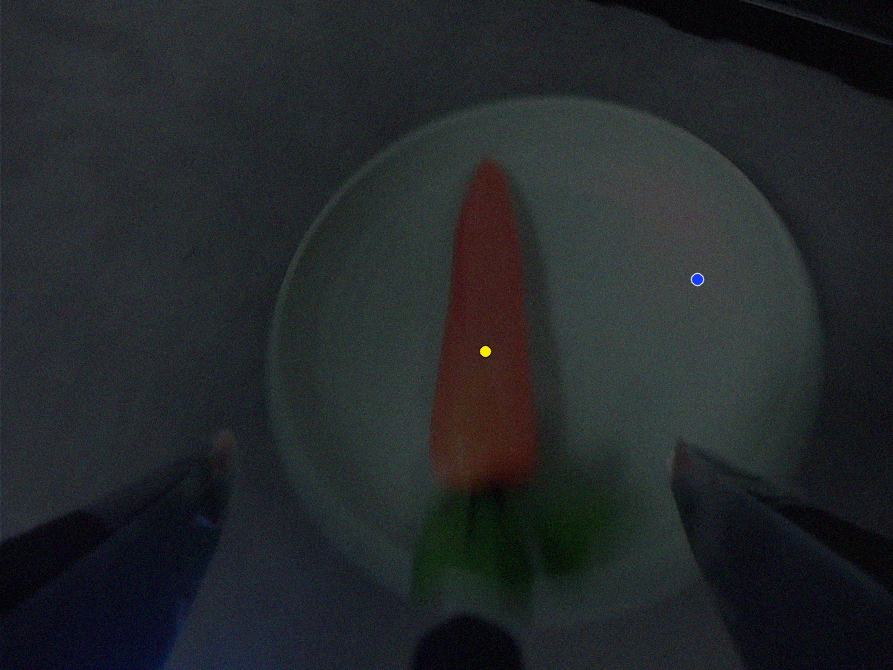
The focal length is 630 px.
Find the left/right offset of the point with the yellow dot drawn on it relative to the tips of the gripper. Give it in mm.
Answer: The sideways correction needed to align the end effector with the point with the yellow dot drawn on it is 10 millimetres right.
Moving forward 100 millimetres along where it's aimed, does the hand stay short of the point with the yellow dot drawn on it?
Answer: No
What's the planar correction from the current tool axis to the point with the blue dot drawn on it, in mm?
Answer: For a straight-on approach to the point with the blue dot drawn on it, shift the end effector 92 millimetres right and 4 millimetres up.
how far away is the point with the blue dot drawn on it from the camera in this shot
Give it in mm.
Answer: The distance from the camera to the point with the blue dot drawn on it is 241 millimetres.
